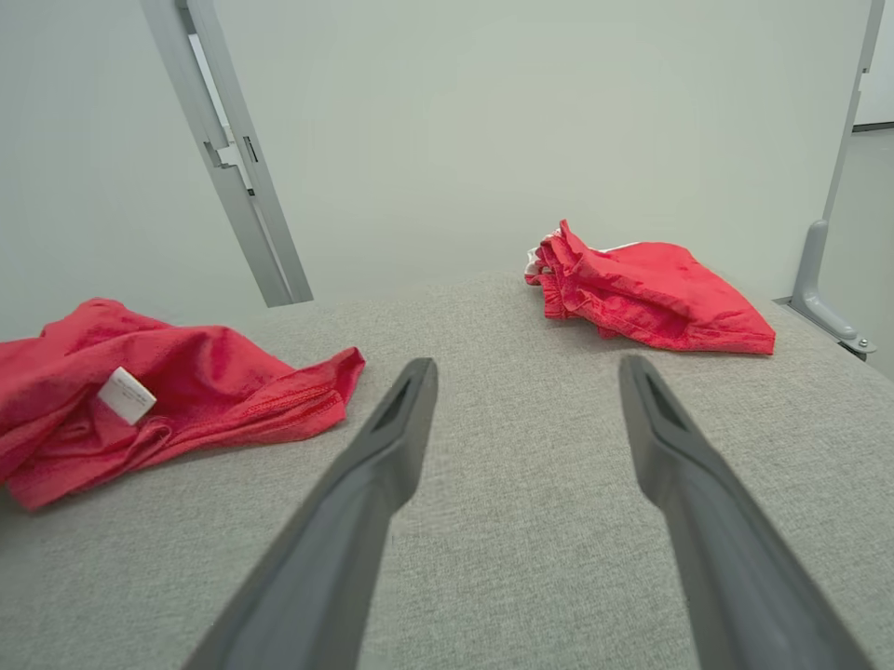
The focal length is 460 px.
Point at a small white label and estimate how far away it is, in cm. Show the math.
Location: (124, 394)
Opposite edges: (108, 380), (144, 412)
Apparent size = √((144 - 108)² + (412 - 380)²) = 48 px
True size ≈ 2.5 cm
Depth = focal length · true size / apparent size = 460 · 2.5 / 48 = 24.0 cm
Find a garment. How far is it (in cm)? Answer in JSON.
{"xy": [16, 426], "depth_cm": 22.0}
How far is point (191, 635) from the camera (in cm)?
18.7
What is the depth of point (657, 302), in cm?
32.6
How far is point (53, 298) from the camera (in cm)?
69.0
